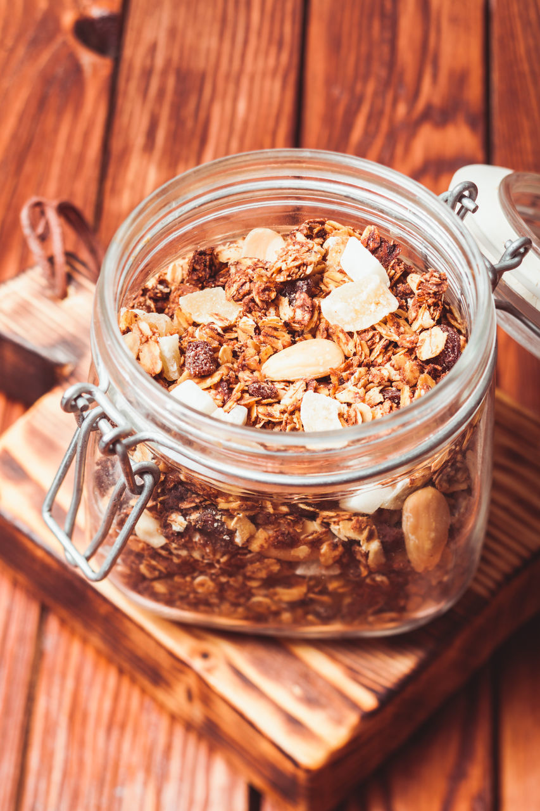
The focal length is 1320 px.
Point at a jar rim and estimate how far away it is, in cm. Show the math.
Pixel: (280, 441)
Opposite edges: (95, 305), (490, 363)
Apparent size = √((490 - 95)² + (363 - 305)²) = 399 px
Actual size ≈ 10.0 cm
Depth = focal length × actual size / apparent size = 1320 × 10.0 / 399 = 33.1 cm
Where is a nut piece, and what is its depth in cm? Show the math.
Pixel: (425, 527)
Opposite edges: (423, 571), (427, 487)
Apparent size = √((427 - 423)² + (571 - 487)²) = 84 px
Actual size ≈ 2.2 cm
Depth = focal length × actual size / apparent size = 1320 × 2.2 / 84 = 34.6 cm
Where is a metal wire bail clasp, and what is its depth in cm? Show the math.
Pixel: (130, 478)
Opposite edges: (97, 579), (98, 388)
Apparent size = √((98 - 97)² + (579 - 388)²) = 191 px
Actual size ≈ 4.9 cm
Depth = focal length × actual size / apparent size = 1320 × 4.9 / 191 = 33.9 cm
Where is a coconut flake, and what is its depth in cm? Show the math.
Pixel: (358, 304)
Opposite edges: (322, 313), (394, 296)
Apparent size = √((394 - 322)² + (313 - 296)²) = 74 px
Actual size ≈ 2.0 cm
Depth = focal length × actual size / apparent size = 1320 × 2.0 / 74 = 35.7 cm
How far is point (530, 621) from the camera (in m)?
0.461
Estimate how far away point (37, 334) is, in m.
0.454
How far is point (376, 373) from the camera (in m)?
0.341
